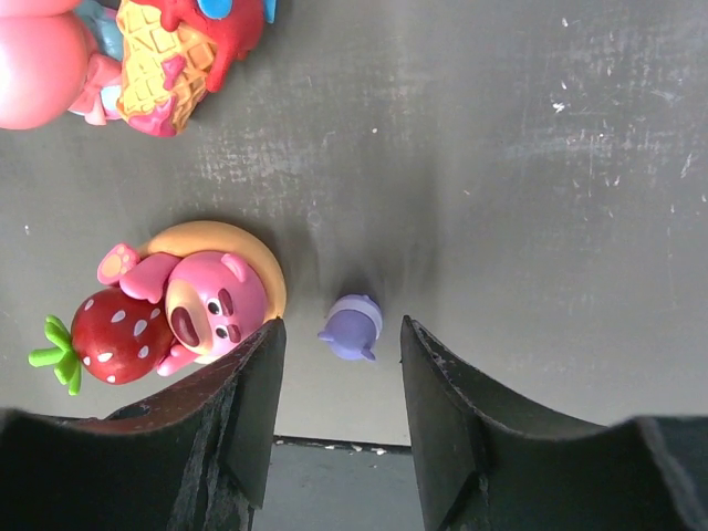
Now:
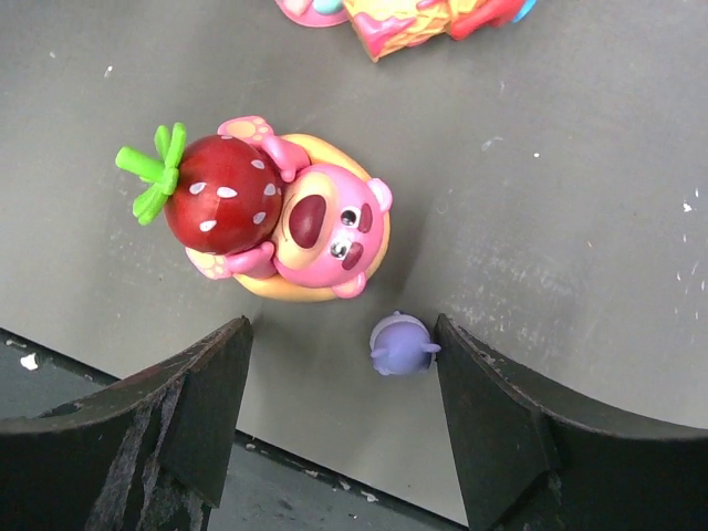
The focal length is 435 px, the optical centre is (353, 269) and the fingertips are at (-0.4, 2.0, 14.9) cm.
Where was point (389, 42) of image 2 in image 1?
[176, 118]
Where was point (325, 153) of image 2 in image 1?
[184, 244]
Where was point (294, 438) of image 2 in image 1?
[311, 425]
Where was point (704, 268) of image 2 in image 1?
[602, 163]
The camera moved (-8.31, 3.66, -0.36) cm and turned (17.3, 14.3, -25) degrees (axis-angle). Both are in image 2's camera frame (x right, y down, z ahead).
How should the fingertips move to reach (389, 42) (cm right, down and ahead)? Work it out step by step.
Match in image 1: (176, 118)
Lens distortion: small
Without the rotation = (176, 118) rotated by (-17.3, -14.3, 25) degrees = (118, 157)
Disparity in x = 118 - 389 = -271 px
Pixels from centre = 118 - 353 = -235 px
Depth = (focal length · move right - pixels from centre · move ahead) / disparity = (435 · (-8.31) - (-235) · (-0.36)) / (-271) = (-3614.85 - 84.6) / (-271) = -3699.45 / (-271) = 13.7 cm
Right of the camera = (x - centre x) · depth / focal length = (389 - 353) · 13.7 / 435 = 1.1 cm
Down from the camera = (y - centre y) · depth / focal length = (42 - 269) · 13.7 / 435 = -7.1 cm
From the fingertips = (right, down, depth) - fingertips = (1.1, -7.1, 13.7) - (-0.4, 2.0, 14.9) = (1.5, -9.1, -1.2) cm
Between the fingers? no
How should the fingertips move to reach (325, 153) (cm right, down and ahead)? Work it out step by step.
Match in image 1: (184, 244)
Lens distortion: small
Without the rotation = (184, 244) rotated by (-17.3, -14.3, 25) degrees = (47, 273)
Disparity in x = 47 - 325 = -278 px
Pixels from centre = 47 - 353 = -306 px
Depth = (focal length · move right - pixels from centre · move ahead) / disparity = (435 · (-8.31) - (-306) · (-0.36)) / (-278) = (-3614.85 - 110.16) / (-278) = -3725.01 / (-278) = 13.4 cm
Right of the camera = (x - centre x) · depth / focal length = (325 - 353) · 13.4 / 435 = -0.9 cm
Down from the camera = (y - centre y) · depth / focal length = (153 - 269) · 13.4 / 435 = -3.6 cm
From the fingertips = (right, down, depth) - fingertips = (-0.9, -3.6, 13.4) - (-0.4, 2.0, 14.9) = (-0.5, -5.6, -1.5) cm
Between the fingers? no
